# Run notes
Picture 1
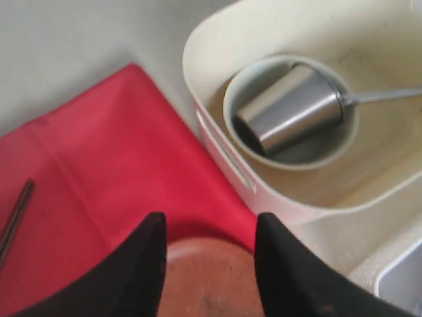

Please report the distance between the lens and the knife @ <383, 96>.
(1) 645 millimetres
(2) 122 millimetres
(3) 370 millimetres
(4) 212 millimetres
3
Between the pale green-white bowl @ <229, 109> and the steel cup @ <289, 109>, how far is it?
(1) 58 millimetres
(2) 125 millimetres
1
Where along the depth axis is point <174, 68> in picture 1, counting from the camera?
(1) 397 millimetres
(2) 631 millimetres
1
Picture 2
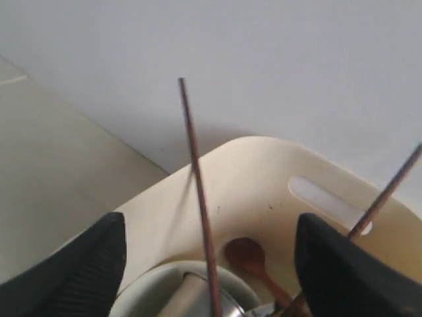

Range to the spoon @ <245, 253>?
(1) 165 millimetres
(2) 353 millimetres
2
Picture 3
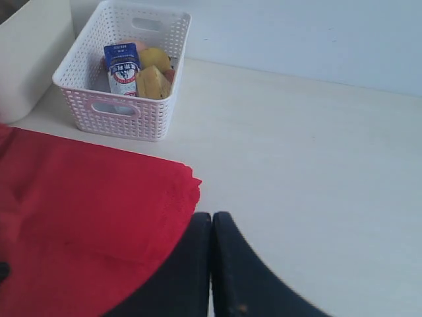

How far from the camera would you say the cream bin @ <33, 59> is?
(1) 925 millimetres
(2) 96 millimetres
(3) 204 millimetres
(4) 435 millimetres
4
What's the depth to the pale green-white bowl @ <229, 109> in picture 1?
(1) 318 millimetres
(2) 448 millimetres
1
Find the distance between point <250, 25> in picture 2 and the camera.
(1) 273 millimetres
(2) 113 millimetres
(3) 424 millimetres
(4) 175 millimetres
1
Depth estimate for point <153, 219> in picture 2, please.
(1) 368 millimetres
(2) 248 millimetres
2
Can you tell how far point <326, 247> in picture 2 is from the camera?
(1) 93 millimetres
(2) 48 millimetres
1
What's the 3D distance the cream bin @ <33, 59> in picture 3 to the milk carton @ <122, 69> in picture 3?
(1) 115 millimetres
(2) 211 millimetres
1
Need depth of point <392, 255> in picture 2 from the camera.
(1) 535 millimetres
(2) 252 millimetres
2
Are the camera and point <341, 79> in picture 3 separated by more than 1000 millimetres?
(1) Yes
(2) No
2
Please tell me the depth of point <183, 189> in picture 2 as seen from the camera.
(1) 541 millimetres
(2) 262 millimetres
2
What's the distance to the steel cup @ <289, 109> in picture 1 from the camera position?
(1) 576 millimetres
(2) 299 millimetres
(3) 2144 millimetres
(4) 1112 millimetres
2
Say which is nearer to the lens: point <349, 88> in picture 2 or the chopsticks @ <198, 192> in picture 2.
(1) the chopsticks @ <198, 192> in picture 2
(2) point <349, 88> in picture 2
2
